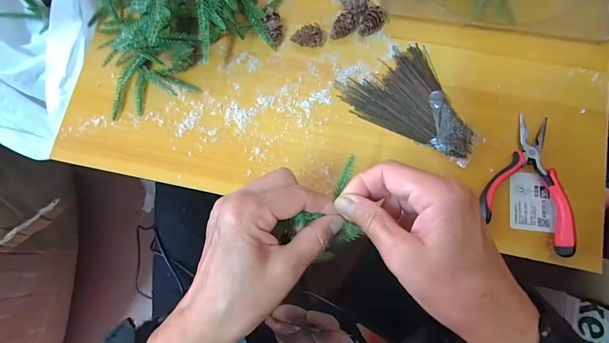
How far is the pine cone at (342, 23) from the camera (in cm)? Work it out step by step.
Edges: (350, 11), (334, 39)
Real size across the view ≈ 3.7 cm
Size in pixels = √((350 - 334)² + (39 - 11)²) = 32 px
Focal length ≈ 320 px
Distance = focal length × real size / size in pixels = 320 × 3.7 / 32 = 37.0 cm
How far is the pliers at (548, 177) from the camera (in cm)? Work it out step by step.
Edges: (520, 114), (570, 256)
Real size across the view ≈ 15.2 cm
Size in pixels = √((570 - 520)² + (256 - 114)²) = 151 px
Distance = focal length × real size / size in pixels = 320 × 15.2 / 151 = 32.2 cm
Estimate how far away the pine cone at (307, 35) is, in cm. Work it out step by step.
Edges: (290, 38), (325, 38)
Real size across the view ≈ 4.0 cm
Size in pixels = 325 - 290 = 35 px
Distance = focal length × real size / size in pixels = 320 × 4.0 / 35 = 36.6 cm
